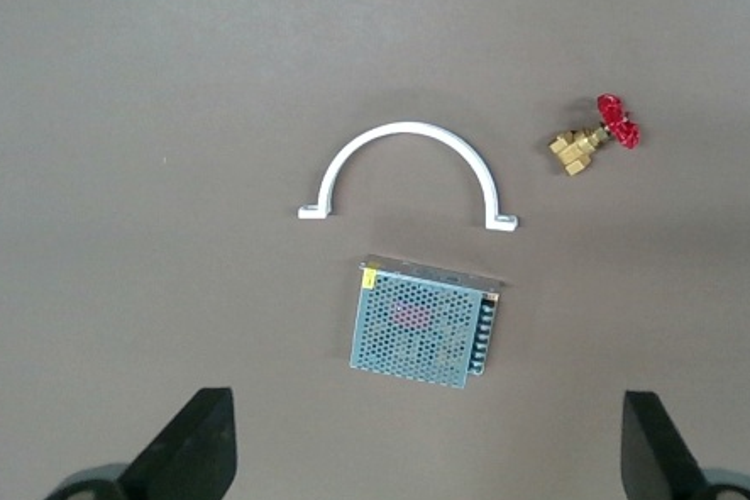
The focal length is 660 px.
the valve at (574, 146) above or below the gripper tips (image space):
above
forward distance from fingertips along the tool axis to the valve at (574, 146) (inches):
16
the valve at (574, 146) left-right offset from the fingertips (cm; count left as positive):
-10
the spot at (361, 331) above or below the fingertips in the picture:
above
